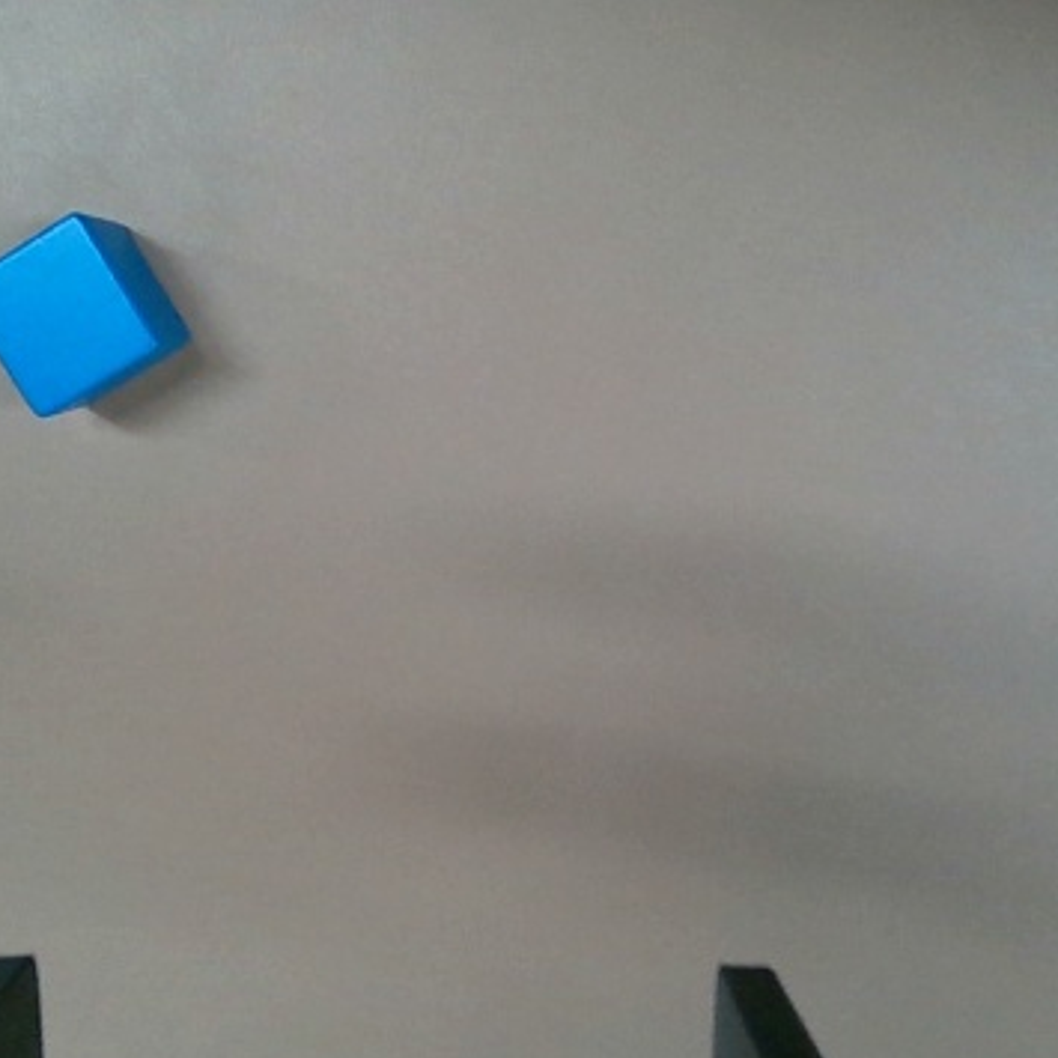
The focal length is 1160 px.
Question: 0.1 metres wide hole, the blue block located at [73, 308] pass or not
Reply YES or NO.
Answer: YES.

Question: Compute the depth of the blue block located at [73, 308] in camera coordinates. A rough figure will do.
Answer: About 37 centimetres.

